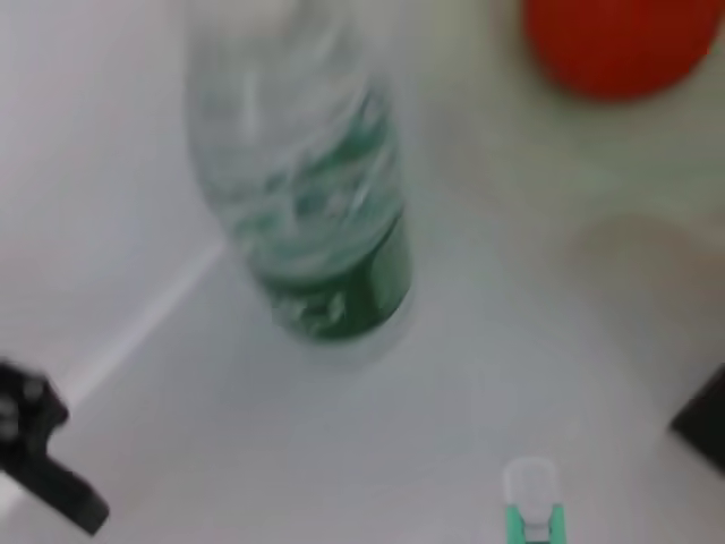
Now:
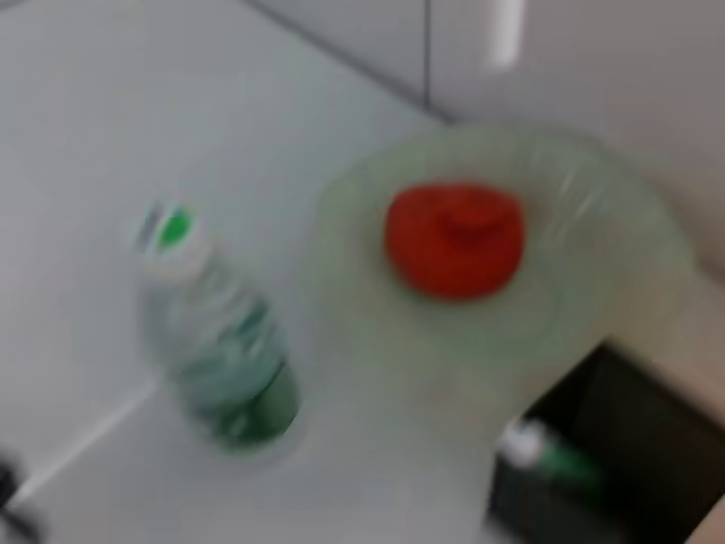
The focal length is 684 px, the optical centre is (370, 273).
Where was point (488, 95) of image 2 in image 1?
out of view
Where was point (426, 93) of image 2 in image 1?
out of view
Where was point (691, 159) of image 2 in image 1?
out of view
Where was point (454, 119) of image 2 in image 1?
out of view
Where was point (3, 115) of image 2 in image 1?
out of view
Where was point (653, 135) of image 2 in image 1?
out of view
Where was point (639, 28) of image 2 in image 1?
out of view
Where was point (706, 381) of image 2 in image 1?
out of view
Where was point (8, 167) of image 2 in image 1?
out of view
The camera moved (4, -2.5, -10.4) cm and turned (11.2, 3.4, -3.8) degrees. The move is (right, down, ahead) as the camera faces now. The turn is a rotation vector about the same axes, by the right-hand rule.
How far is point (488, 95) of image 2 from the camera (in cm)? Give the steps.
Match in image 1: out of view, so can't triangulate
Depth ≈ 49.8 cm
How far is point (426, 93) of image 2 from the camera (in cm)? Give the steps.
Match in image 1: out of view, so can't triangulate
Depth ≈ 55.3 cm
